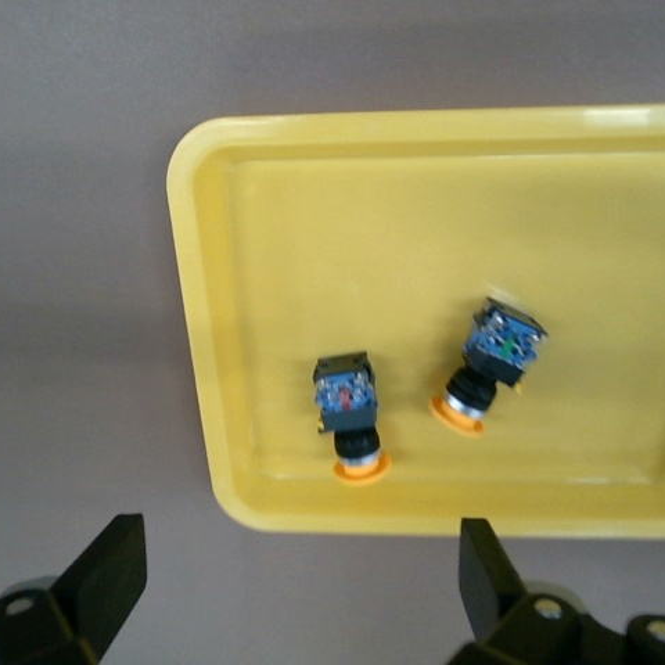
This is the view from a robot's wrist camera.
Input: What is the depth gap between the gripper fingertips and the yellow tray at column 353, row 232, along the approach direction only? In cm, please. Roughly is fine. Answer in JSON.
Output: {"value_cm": 16}
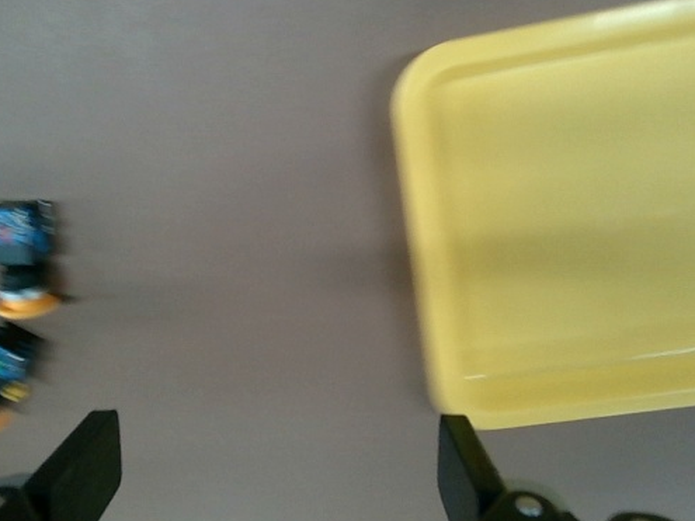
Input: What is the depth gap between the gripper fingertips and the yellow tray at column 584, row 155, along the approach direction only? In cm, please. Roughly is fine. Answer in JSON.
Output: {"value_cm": 19}
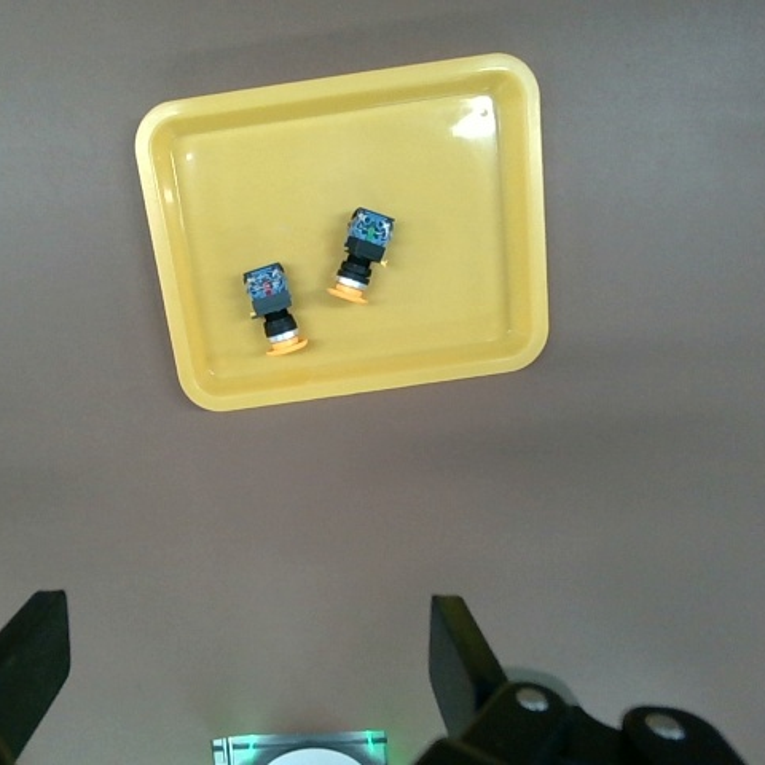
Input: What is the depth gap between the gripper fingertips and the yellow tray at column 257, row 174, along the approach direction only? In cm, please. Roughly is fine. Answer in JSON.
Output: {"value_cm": 40}
